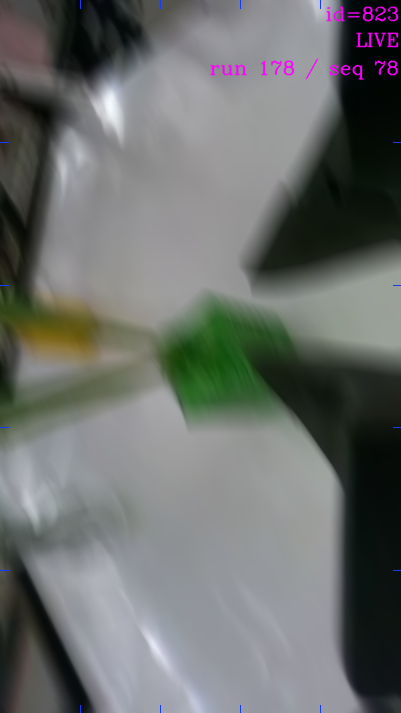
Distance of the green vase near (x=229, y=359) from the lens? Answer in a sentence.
I'd estimate 19.4 centimetres.
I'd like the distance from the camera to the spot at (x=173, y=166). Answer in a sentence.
The camera is 37.5 centimetres from the spot at (x=173, y=166).
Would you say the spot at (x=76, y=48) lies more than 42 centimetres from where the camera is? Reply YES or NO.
YES.
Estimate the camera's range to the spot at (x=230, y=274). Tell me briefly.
29.9 centimetres.
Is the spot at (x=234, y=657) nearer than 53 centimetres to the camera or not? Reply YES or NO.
YES.
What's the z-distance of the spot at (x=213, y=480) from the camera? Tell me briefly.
Somewhere near 28.7 centimetres.
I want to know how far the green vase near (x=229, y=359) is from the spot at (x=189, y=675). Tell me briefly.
About 26.6 centimetres apart.
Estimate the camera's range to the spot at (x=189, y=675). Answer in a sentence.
It's roughly 28.2 centimetres from the lens.
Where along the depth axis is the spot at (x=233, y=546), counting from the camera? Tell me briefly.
Close to 26.6 centimetres.
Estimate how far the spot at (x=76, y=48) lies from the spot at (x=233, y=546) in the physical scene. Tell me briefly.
approx 84.5 centimetres
